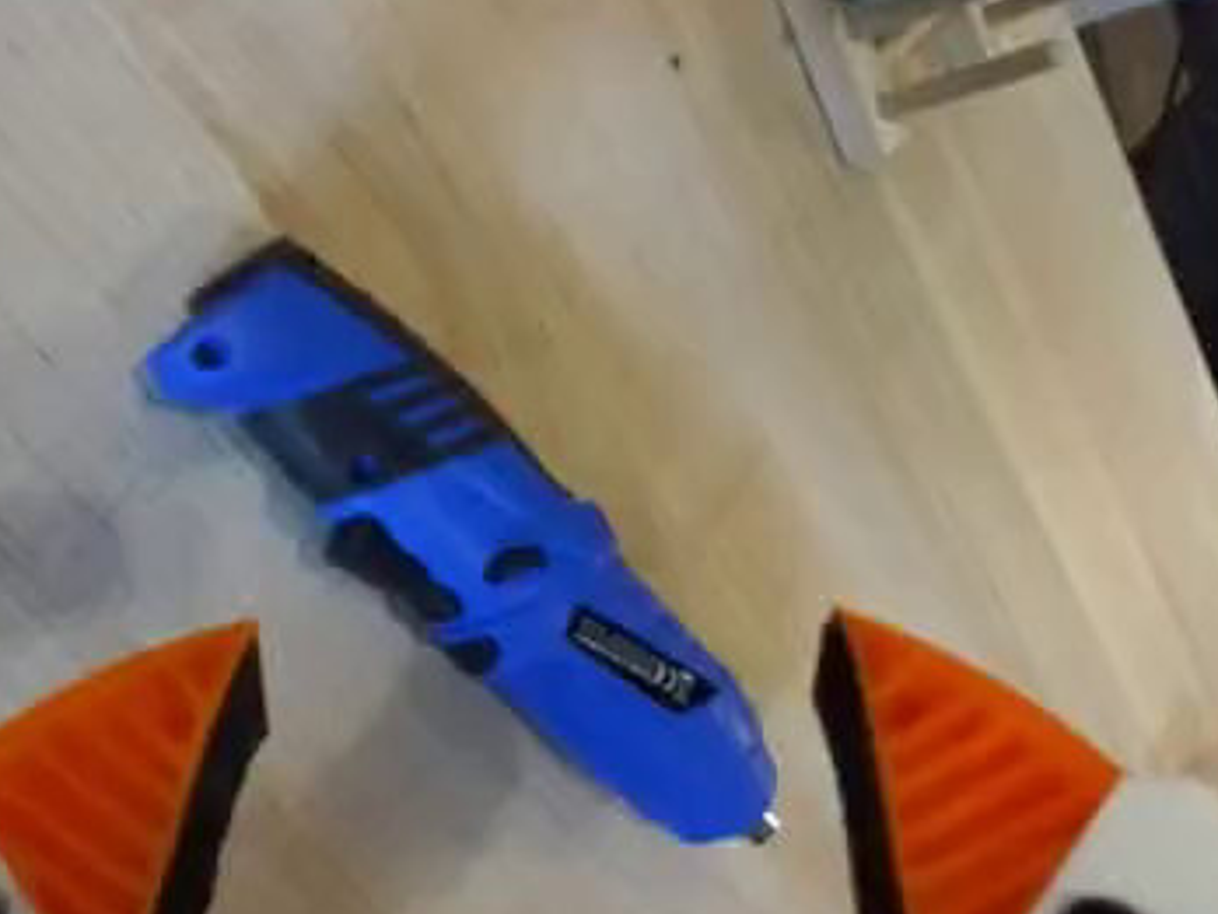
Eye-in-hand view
How broad is the screwdriver at x=467, y=555?
A. 7.4 centimeters
B. 4.7 centimeters
Answer: B.
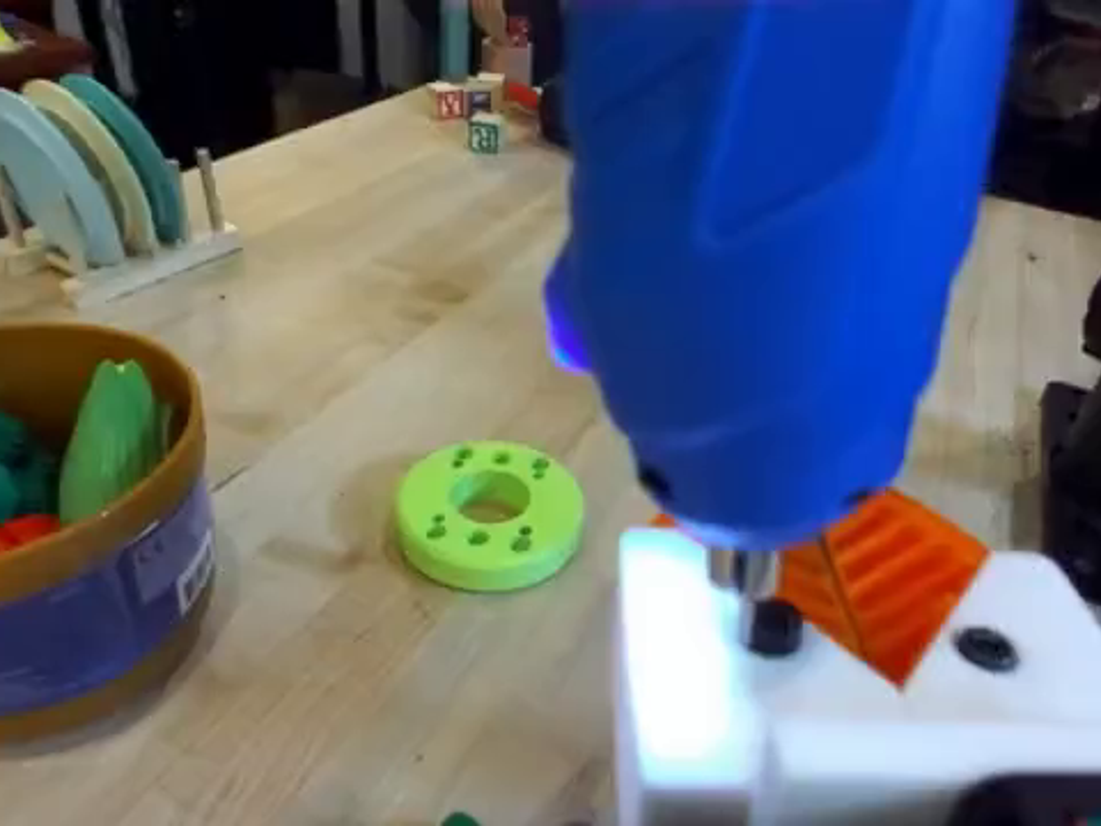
How broad is the bright green disc at x=489, y=510?
A. 4.7 centimeters
B. 2.6 centimeters
C. 1.5 centimeters
D. 8.4 centimeters
Answer: D.
